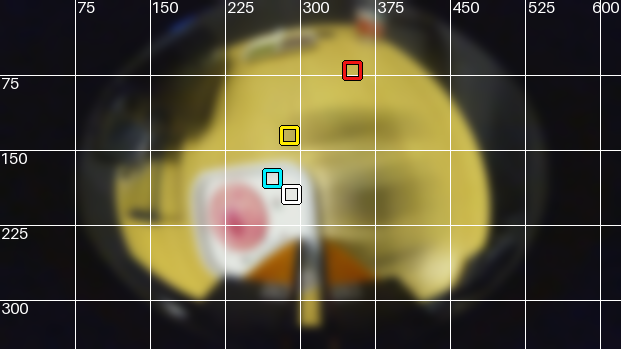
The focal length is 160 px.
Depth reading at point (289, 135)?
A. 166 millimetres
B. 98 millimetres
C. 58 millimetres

A. 166 millimetres

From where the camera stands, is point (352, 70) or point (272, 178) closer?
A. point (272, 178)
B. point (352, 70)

A. point (272, 178)

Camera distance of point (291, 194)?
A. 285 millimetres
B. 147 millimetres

B. 147 millimetres

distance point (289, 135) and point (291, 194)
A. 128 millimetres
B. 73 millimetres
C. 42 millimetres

B. 73 millimetres

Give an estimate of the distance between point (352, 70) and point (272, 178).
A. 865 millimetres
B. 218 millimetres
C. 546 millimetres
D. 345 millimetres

B. 218 millimetres

